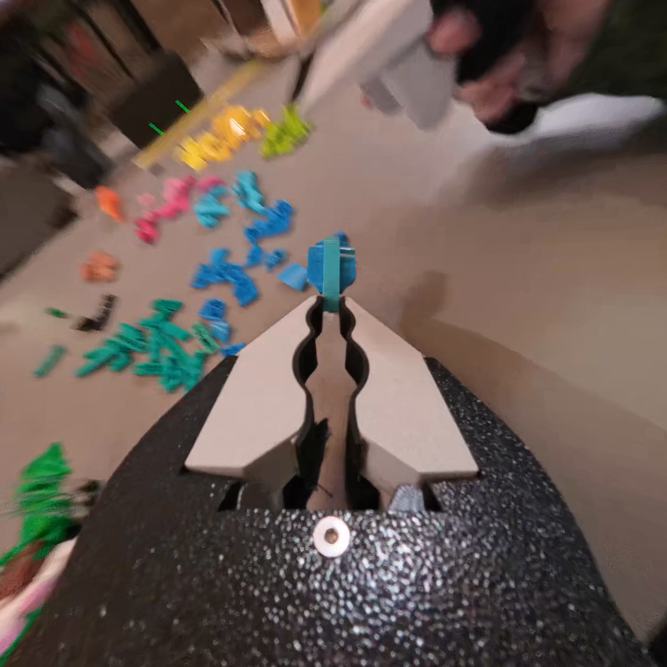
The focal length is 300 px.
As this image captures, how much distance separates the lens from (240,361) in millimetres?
93

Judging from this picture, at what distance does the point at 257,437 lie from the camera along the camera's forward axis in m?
0.070

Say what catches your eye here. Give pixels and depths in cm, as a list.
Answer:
- grey table (472,282): 17.1 cm

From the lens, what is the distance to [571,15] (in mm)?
142

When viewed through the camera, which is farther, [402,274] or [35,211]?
[35,211]

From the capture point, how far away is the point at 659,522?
10.7 centimetres

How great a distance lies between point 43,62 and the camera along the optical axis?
157.8 cm

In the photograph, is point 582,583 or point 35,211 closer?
point 582,583

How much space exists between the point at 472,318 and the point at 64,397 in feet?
1.033

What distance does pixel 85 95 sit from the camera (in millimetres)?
1557

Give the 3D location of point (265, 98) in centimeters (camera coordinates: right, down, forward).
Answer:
(-8.7, -29.9, 37.1)

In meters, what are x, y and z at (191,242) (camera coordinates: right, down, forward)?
(-0.138, -0.089, 0.283)

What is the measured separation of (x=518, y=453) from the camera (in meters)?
0.069

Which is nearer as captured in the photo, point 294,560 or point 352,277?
point 294,560

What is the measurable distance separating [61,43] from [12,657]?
12.633 feet

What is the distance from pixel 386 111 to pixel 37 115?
228.1 centimetres

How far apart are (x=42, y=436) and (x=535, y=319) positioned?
35.2 cm

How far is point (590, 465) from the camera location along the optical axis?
0.393 feet
